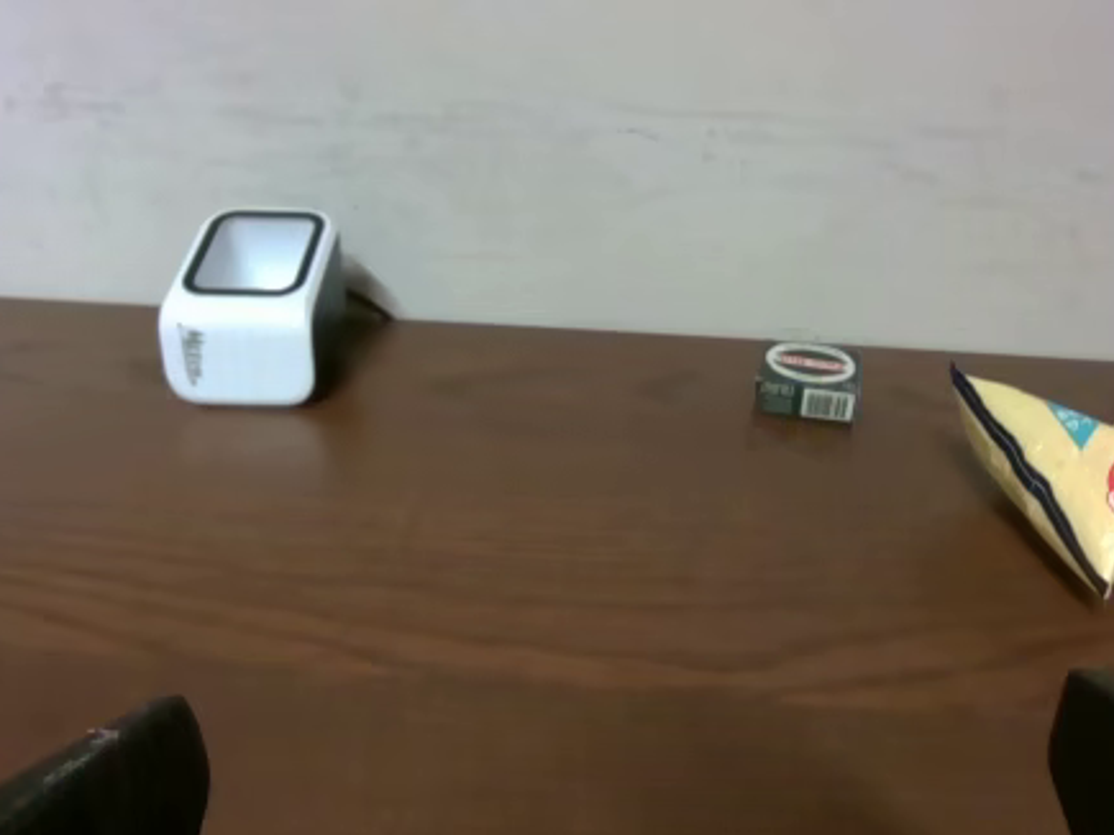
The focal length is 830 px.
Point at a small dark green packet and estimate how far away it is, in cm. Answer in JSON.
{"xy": [807, 382], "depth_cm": 50.8}
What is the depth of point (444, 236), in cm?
59.4
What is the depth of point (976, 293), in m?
0.600
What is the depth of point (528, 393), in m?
0.530
